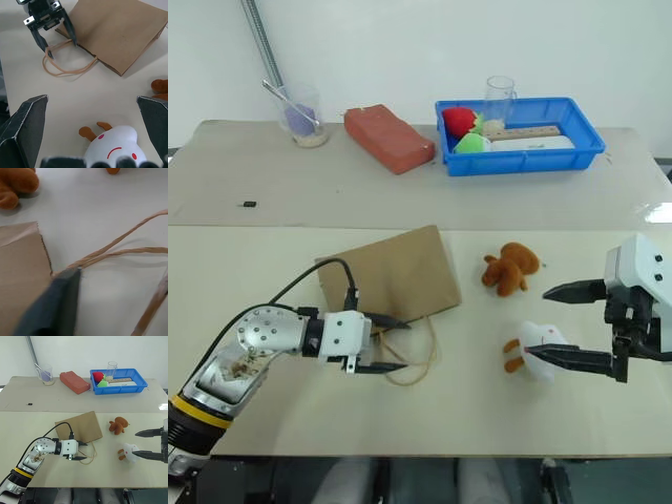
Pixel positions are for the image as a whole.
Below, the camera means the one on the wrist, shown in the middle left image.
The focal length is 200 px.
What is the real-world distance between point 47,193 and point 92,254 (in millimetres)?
123

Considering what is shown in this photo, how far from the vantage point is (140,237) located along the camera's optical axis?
14.9 centimetres

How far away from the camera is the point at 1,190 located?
23.3cm

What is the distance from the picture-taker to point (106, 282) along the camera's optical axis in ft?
0.458

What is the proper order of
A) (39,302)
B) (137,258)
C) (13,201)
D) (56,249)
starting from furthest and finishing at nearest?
(13,201) → (56,249) → (137,258) → (39,302)

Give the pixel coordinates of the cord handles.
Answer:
(163, 283)

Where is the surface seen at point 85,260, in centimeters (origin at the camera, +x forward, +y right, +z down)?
(15.8, 0.1, 0.7)

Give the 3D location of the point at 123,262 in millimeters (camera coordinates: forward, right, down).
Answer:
(144, 30, 8)

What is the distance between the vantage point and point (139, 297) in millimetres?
120

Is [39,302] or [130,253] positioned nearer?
[39,302]

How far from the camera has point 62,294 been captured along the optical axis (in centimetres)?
7.2

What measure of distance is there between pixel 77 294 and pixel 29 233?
0.261 ft

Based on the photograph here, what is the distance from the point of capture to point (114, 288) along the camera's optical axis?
134 mm

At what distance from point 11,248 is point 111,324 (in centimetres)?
9.6

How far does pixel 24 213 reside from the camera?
0.239 meters

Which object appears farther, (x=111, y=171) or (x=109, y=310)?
(x=111, y=171)

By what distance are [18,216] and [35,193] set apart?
39 millimetres

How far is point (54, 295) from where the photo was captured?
72mm
